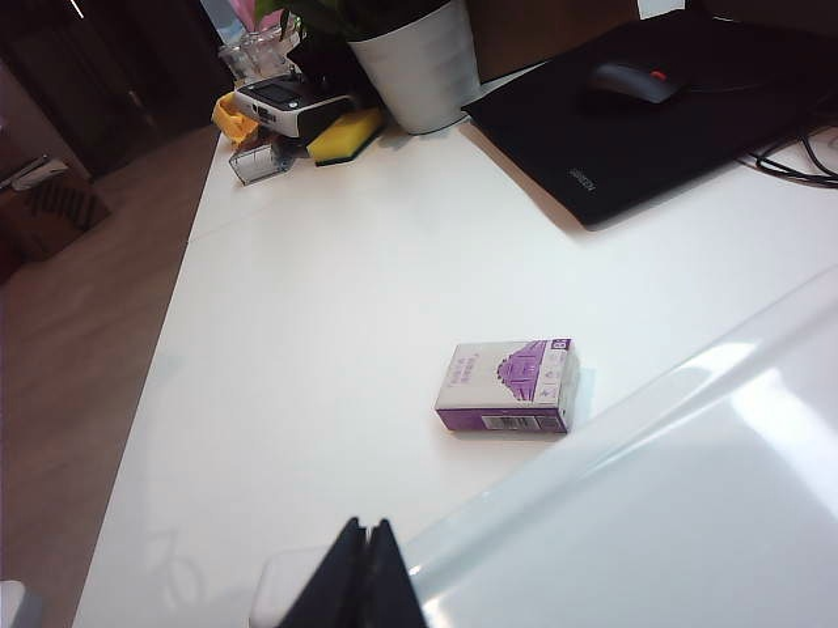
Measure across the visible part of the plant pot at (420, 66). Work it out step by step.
Actual size ≈ 13.0 cm
Edge pixels: (408, 25), (448, 123)
Size in pixels = √((448 − 408)² + (123 − 25)²) = 106 px
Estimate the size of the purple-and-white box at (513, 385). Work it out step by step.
Actual size ≈ 7.7 cm
Edge pixels: (443, 385), (575, 385)
Size in pixels = 575 − 443 = 132 px
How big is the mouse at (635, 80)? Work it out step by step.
Actual size ≈ 8.7 cm
Edge pixels: (592, 71), (680, 91)
Size in pixels = √((680 − 592)² + (91 − 71)²) = 90 px
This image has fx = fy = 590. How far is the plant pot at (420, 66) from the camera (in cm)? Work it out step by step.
Depth = focal length × actual size / size in pixels = 590 × 13.0 / 106 = 72.4 cm
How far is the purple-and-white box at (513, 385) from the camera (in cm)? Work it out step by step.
Depth = focal length × actual size / size in pixels = 590 × 7.7 / 132 = 34.4 cm
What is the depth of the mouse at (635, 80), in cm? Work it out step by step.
Depth = focal length × actual size / size in pixels = 590 × 8.7 / 90 = 57.0 cm
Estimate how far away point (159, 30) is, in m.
4.389
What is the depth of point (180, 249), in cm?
299.9
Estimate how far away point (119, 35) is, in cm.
461.4
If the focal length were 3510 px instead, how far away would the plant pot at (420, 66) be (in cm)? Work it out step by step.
Depth = focal length × actual size / size in pixels = 3510 × 13.0 / 106 = 430.5 cm
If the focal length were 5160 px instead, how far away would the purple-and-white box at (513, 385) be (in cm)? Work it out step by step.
Depth = focal length × actual size / size in pixels = 5160 × 7.7 / 132 = 301.0 cm
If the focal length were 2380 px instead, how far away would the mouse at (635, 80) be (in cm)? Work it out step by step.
Depth = focal length × actual size / size in pixels = 2380 × 8.7 / 90 = 230.1 cm
